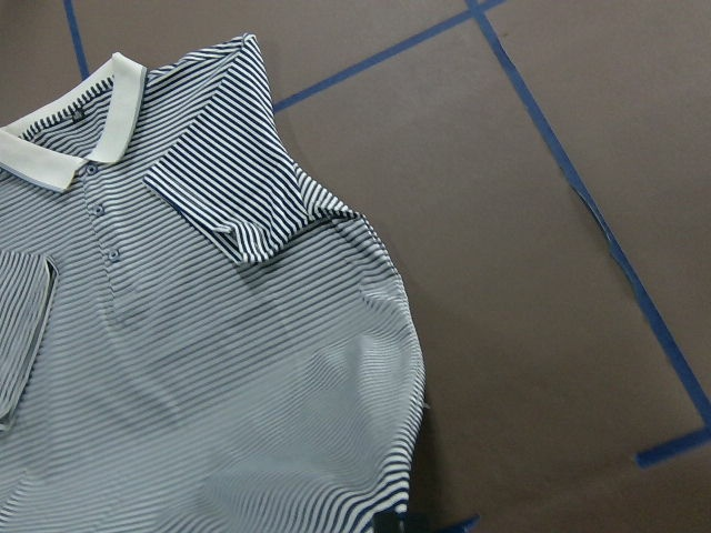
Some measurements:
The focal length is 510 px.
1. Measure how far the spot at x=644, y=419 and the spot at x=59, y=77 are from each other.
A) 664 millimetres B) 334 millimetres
A
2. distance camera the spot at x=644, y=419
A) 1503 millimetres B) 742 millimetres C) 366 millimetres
C
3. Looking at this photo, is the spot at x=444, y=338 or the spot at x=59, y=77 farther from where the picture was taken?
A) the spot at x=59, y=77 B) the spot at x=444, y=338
A
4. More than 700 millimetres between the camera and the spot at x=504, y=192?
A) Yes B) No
B
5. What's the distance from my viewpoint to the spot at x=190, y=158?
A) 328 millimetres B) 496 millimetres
B
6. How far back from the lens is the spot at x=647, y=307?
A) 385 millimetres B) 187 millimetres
A
